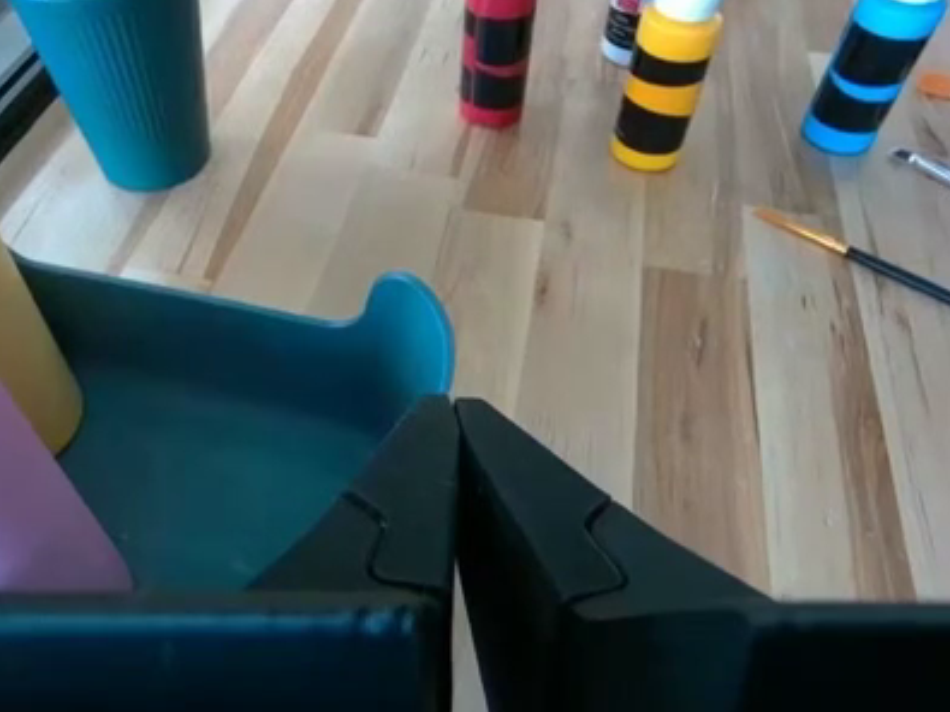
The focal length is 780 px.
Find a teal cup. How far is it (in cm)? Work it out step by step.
Position in the image: (119, 37)
Edges: (39, 55), (200, 44)
Span in the image = √((200 - 39)² + (55 - 44)²) = 161 px
True span ≈ 6.6 cm
Depth = focal length · true span / span in the image = 780 · 6.6 / 161 = 32.0 cm
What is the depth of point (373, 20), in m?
0.477
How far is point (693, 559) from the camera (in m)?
0.064
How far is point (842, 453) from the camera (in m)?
0.276
